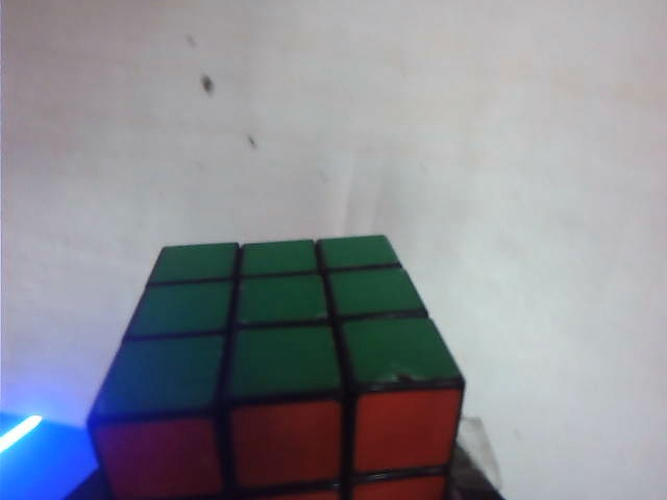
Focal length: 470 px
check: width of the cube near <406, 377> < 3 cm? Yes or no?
Yes
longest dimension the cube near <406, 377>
2.6 cm
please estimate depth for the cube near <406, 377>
7.7 cm
